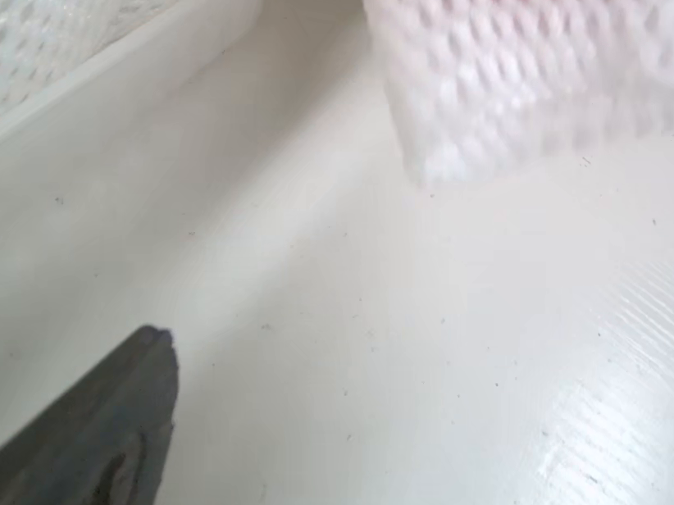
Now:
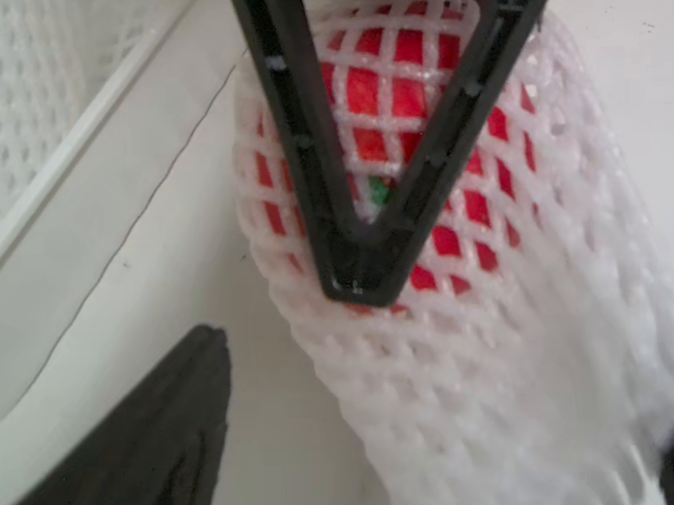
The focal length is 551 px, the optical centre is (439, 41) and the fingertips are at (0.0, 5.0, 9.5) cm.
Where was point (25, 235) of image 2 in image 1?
[16, 134]
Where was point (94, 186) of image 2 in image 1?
[83, 112]
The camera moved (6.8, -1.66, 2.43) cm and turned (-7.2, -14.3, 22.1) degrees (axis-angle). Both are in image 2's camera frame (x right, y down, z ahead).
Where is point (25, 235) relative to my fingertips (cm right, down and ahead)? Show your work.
In image 1: (16, 134)
Lens distortion: small
With the camera's turn undone = (16, 134) rotated by (7.2, 14.3, -22.1) degrees = (249, 163)
Shift in x = 249 - 25 = 224 px
Pixels from centre = 249 - 439 = -190 px
Depth = (focal length * move right - pixels from centre * move ahead) / shift = (551 * 6.8 - (-190) * 2.43) / 224 = (3746.8 - (-461.7)) / 224 = 4208.5 / 224 = 18.8 cm
Right of the camera ~ -14.1 cm
Down from the camera ~ 6.2 cm
From the fingertips = (right, down, depth) - fingertips = (-14.1, 6.2, 18.8) - (0.0, 5.0, 9.5) = (-14.1, 1.2, 9.3) cm
Between the fingers? no
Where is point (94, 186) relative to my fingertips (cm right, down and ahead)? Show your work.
In image 1: (83, 112)
Lens distortion: small
With the camera's turn undone = (83, 112) rotated by (7.2, 14.3, -22.1) degrees = (288, 128)
Shift in x = 288 - 94 = 194 px
Pixels from centre = 288 - 439 = -151 px
Depth = (focal length * move right - pixels from centre * move ahead) / shift = (551 * 6.8 - (-151) * 2.43) / 194 = (3746.8 - (-366.93)) / 194 = 4113.73 / 194 = 21.2 cm
Right of the camera ~ -13.3 cm
Down from the camera ~ 5.2 cm
From the fingertips = (right, down, depth) - fingertips = (-13.3, 5.2, 21.2) - (0.0, 5.0, 9.5) = (-13.3, 0.2, 11.7) cm
Between the fingers? no
